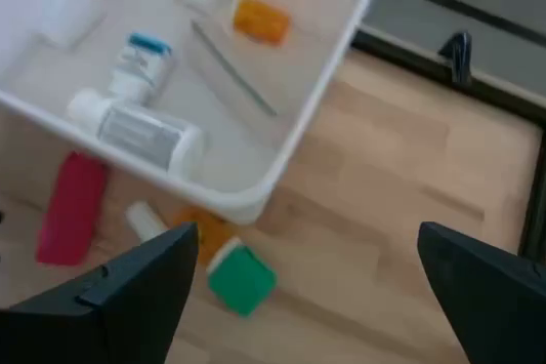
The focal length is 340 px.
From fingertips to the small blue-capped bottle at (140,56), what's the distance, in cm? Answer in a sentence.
Measured from the fingertips, the small blue-capped bottle at (140,56) is 36.1 cm away.
